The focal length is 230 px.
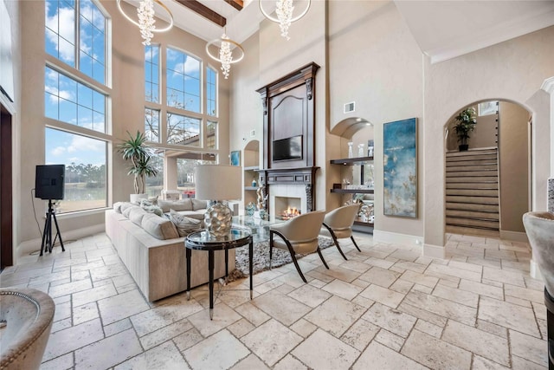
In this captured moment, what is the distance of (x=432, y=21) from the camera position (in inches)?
118

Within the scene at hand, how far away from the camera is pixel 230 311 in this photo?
6.88 ft

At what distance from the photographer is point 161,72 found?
7.43m

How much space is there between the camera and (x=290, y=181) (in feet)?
19.9

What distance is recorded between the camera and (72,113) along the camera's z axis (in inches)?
196

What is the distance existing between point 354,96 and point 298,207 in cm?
317

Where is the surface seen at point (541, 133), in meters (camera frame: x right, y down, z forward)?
(3.26, -0.64, 2.81)

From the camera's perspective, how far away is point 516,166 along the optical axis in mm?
4496

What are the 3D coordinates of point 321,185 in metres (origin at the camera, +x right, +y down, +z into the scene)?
(1.07, 0.00, 5.48)

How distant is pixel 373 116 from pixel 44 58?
21.0 feet

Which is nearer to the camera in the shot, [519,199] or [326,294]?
[326,294]

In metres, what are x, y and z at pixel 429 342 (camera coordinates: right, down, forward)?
(1.14, 1.18, 1.70)

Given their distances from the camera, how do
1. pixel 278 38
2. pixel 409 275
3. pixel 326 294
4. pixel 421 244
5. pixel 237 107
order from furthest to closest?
pixel 237 107, pixel 278 38, pixel 421 244, pixel 409 275, pixel 326 294

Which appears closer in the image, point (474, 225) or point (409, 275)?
point (409, 275)

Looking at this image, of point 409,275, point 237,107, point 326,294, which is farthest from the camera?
point 237,107

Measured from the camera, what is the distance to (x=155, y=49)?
7.37m

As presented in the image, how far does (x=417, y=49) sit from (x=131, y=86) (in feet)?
23.6

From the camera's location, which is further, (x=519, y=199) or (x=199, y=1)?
(x=199, y=1)

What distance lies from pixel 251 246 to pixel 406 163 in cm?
337

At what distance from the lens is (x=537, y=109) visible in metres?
2.84

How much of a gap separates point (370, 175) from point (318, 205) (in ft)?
5.13

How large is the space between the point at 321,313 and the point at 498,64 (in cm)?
395

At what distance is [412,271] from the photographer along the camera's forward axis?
3025 millimetres
